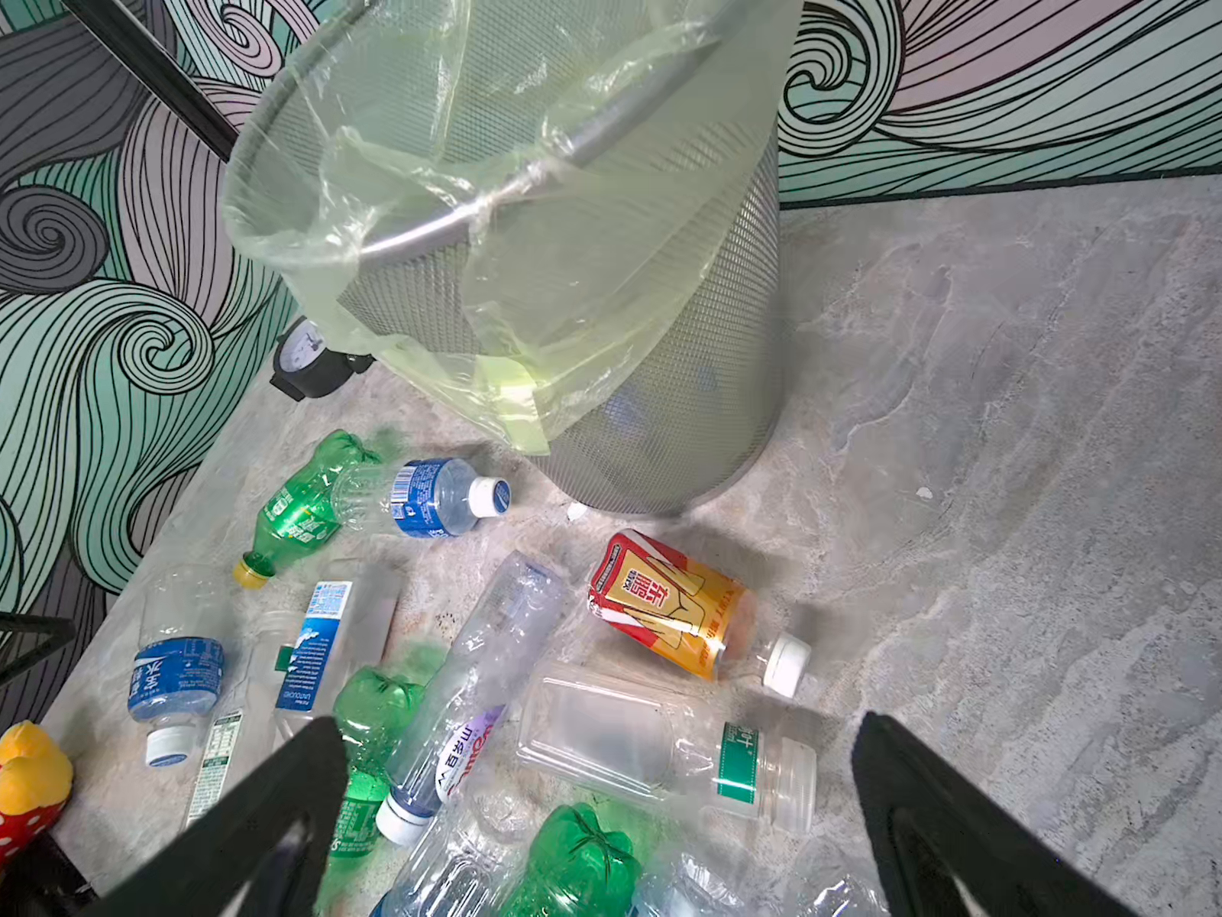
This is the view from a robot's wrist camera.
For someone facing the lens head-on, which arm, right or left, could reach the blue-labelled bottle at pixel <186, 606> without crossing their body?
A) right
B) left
A
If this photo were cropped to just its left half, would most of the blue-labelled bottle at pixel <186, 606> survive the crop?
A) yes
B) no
A
